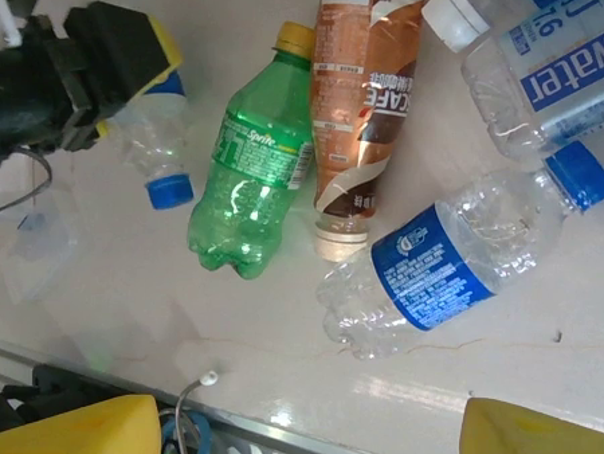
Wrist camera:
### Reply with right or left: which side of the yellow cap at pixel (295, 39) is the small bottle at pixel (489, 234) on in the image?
right

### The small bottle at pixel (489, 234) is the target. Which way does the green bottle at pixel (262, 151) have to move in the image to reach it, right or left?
right

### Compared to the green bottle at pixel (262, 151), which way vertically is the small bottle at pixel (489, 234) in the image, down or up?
down

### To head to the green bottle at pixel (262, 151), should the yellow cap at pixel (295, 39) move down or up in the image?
down

